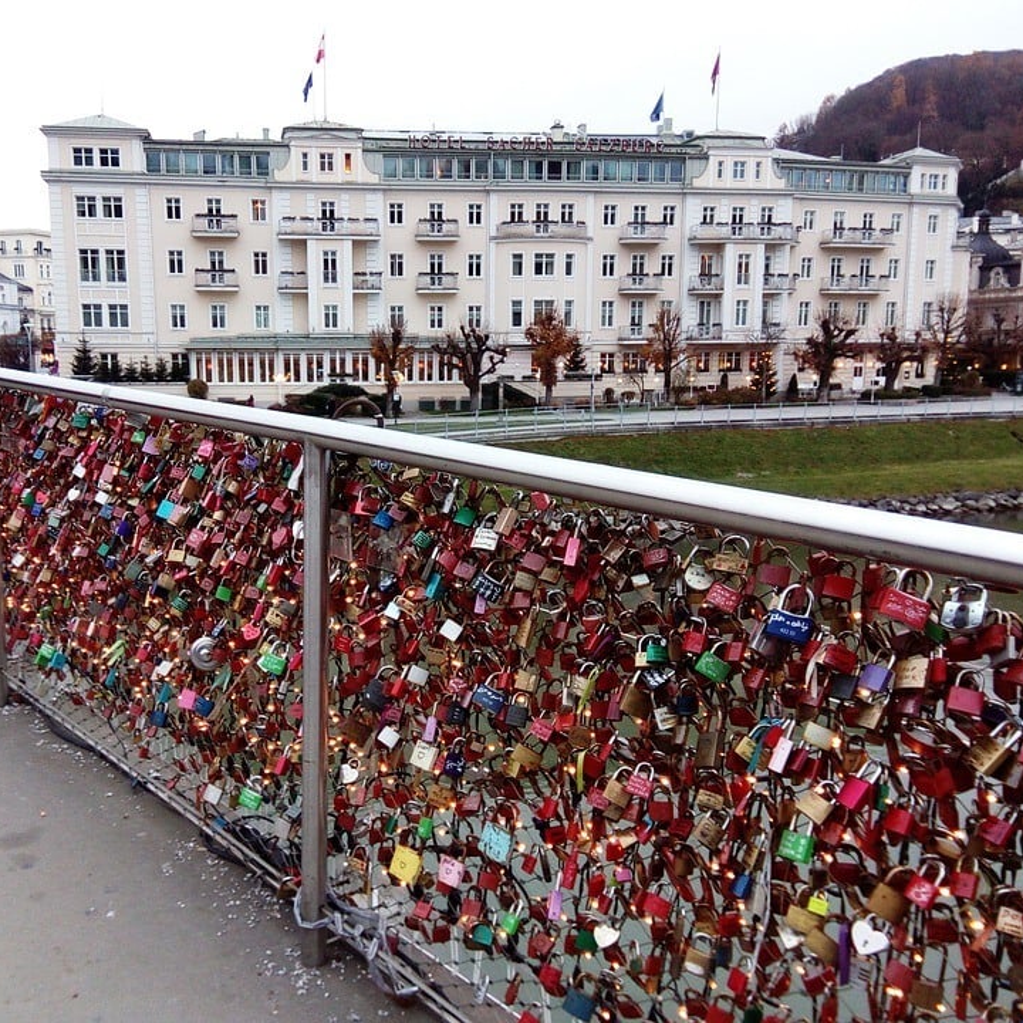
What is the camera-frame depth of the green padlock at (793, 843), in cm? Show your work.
Edge pixels: (803, 826), (803, 865)
Actual span across the view: about 5.2 cm
Span in the image = 865 - 826 = 39 px
Focal length: about 1030 px
Depth = focal length * actual span / span in the image = 1030 * 5.2 / 39 = 137.3 cm
